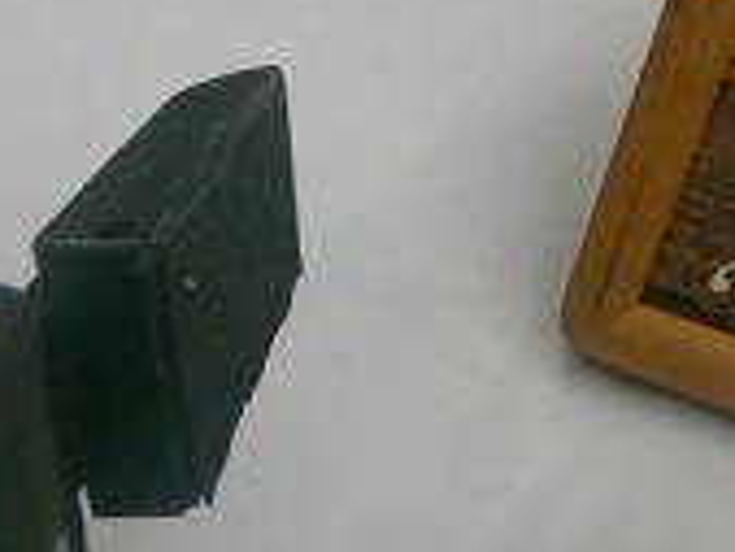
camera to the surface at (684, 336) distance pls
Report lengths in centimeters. 18.2 centimeters.
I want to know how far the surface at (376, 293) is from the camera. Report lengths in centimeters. 20.9 centimeters.
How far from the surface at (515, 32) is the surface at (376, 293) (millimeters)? 111 millimeters.
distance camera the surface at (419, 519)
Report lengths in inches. 6.9 inches.
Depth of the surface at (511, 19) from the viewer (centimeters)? 28.1 centimeters.
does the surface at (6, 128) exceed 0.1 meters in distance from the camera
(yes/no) Yes.
